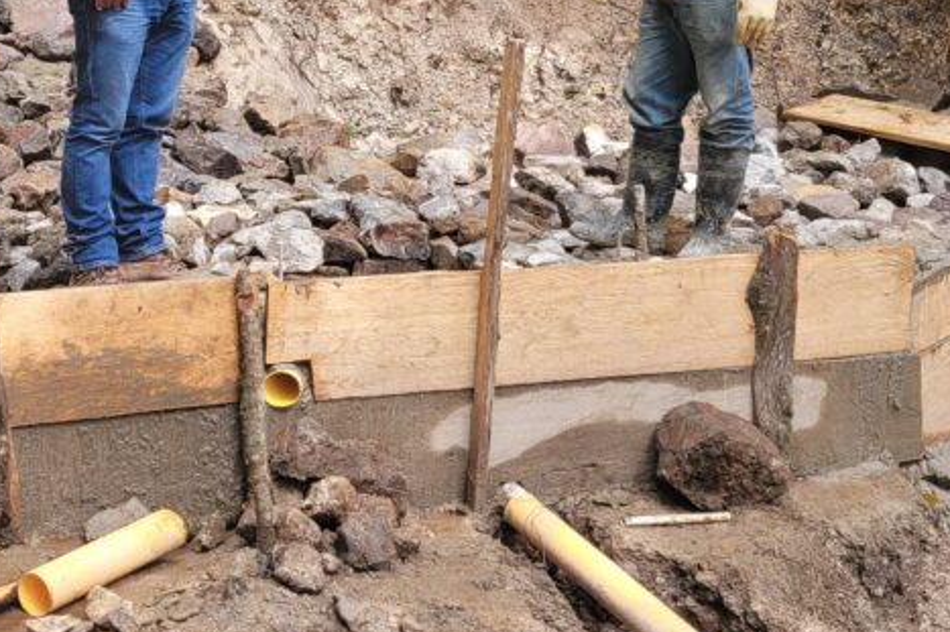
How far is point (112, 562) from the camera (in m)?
3.252
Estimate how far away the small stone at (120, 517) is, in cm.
351.4
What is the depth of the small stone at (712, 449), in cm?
387.9
